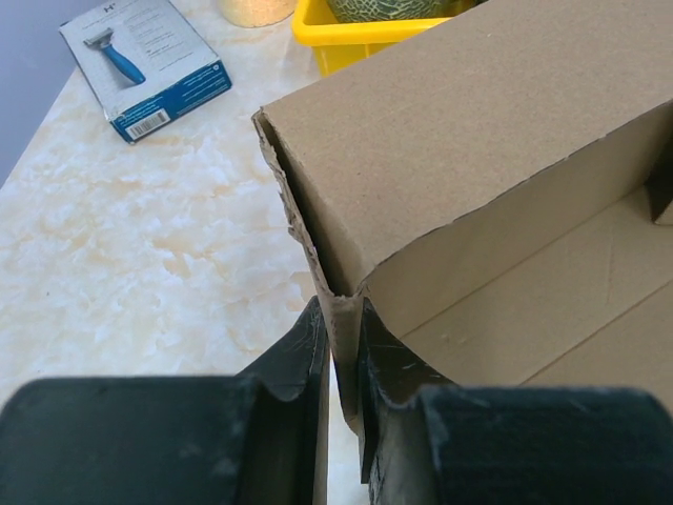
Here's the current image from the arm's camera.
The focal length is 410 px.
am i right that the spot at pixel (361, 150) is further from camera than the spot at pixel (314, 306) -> no
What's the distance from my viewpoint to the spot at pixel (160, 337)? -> about 28.8 cm
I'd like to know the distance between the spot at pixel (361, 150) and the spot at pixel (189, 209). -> about 26.9 cm
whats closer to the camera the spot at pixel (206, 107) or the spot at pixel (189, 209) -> the spot at pixel (189, 209)
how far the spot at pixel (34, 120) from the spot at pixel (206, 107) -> about 19.8 cm
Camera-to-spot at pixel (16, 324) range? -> about 31.2 cm
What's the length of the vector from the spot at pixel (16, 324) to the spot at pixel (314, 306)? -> about 30.6 cm
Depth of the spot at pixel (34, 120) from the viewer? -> about 42.9 cm
